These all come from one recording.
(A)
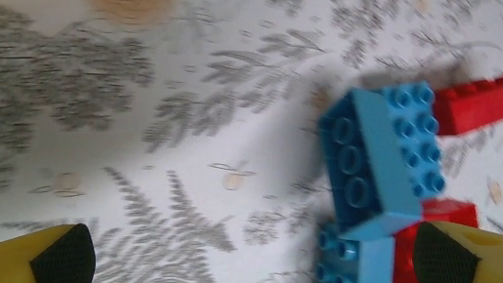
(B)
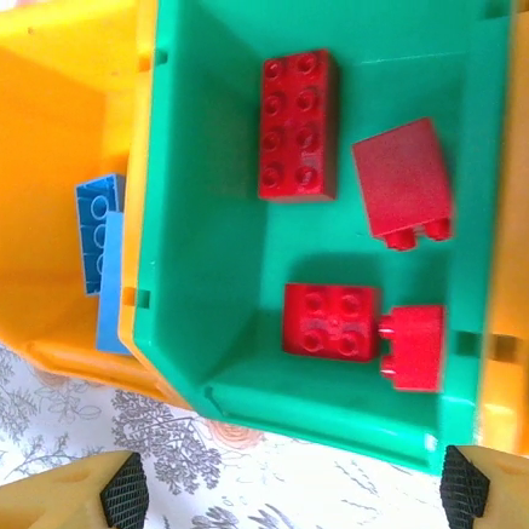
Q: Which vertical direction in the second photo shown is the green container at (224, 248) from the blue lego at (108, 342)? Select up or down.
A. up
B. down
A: A
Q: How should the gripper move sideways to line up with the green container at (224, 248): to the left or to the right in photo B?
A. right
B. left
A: B
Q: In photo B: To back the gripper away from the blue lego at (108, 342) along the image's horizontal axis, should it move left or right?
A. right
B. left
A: A
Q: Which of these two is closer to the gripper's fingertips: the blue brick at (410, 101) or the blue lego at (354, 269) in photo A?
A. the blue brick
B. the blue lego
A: B
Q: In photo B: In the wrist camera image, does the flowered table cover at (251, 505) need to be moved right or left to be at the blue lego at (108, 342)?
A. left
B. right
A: A
